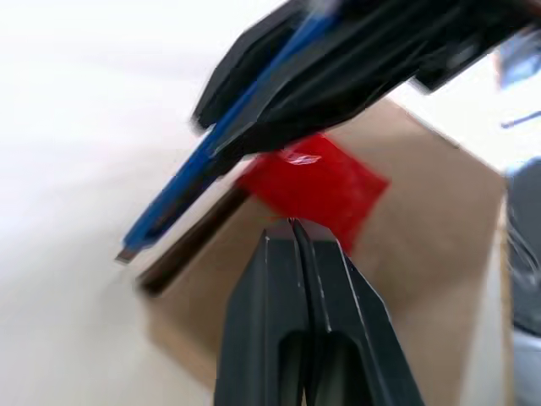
Give the 3D distance separating pixel 287,112 and the blue cutter near 207,156.
30 mm
Which has the larger distance to the camera, pixel 243,150 or pixel 350,264?
Pixel 243,150
Quick one: depth of the blue cutter near 207,156?
109 mm
At what distance from the camera does pixel 224,87 appear?
119 mm
Estimate the camera's range to pixel 519,28.
96 mm
Quick one: depth of pixel 128,245?
115 mm
Depth of pixel 287,112 from the viewer?
97 mm
